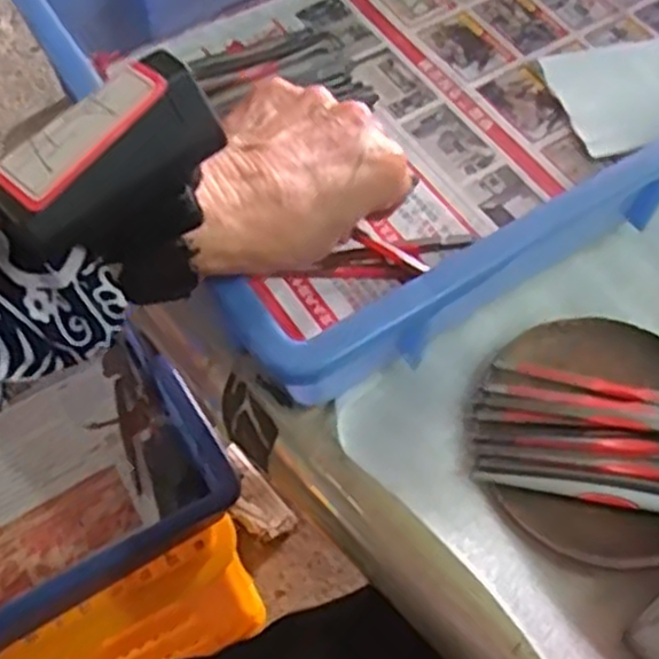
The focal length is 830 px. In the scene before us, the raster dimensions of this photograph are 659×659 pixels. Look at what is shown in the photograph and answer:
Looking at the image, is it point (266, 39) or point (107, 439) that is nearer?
point (266, 39)

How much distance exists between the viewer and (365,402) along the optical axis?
15.03 inches

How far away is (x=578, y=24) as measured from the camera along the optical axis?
1.691ft

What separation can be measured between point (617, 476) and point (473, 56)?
10.91 inches

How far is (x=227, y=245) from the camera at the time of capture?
0.988ft

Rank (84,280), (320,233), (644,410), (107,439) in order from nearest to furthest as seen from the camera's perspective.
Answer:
1. (84,280)
2. (320,233)
3. (644,410)
4. (107,439)

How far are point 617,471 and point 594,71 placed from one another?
10.21 inches

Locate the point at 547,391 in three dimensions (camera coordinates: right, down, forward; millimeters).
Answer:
(99, 28, 374)

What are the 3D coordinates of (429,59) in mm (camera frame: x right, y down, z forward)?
(61, -165, 496)

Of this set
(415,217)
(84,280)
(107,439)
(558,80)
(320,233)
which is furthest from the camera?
(107,439)

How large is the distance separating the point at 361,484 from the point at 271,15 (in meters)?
0.305

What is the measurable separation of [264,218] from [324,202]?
27 mm

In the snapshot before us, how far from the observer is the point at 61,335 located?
0.958ft

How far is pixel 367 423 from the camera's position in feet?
1.234

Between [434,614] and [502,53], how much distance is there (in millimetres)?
330

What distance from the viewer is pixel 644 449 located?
352mm

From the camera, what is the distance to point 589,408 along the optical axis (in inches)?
14.43

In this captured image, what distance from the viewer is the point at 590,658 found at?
32.6 cm

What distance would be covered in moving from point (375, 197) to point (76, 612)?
0.435 metres

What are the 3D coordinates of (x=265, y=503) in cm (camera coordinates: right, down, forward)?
(-6.8, 18.7, 92.8)

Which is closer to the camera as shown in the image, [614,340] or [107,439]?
[614,340]

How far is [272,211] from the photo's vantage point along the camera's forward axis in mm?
308

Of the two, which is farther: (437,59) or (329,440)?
(437,59)
